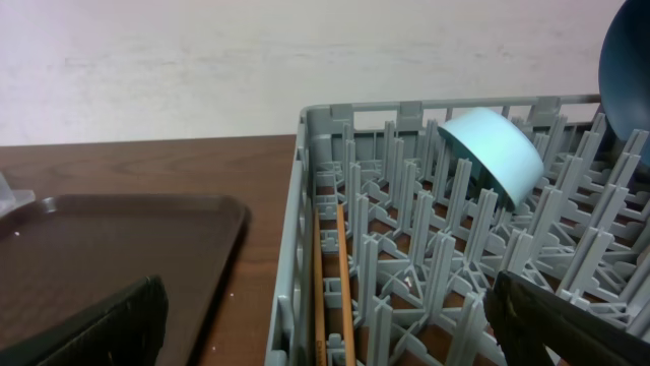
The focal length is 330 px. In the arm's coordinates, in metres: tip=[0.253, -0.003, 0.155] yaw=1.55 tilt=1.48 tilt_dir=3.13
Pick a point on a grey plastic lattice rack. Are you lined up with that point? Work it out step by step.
Grey plastic lattice rack: at (459, 229)
Going straight down, the gripper lands: below the picture
Gap right in the picture ≈ 0.135 m
Gap up in the picture ≈ 0.215 m
Picture right, in the arm's axes = (cos(yaw), sin(yaw)) = (cos(1.55), sin(1.55)) = (0.021, 1.000)
Picture up, in the arm's axes = (-sin(yaw), cos(yaw)) = (-1.000, 0.021)
Move = gap right · picture right + gap up · picture up = 0.135 · (0.021, 1.000) + 0.215 · (-1.000, 0.021) = (-0.212, 0.140) m
Goal = tip + move = (0.253, -0.003) + (-0.212, 0.140) = (0.041, 0.137) m
Length of the move = √((-0.212)² + 0.140²) = 0.254 m
Lined up (within 0.02 m)? 0.254 ≥ 0.02, so no
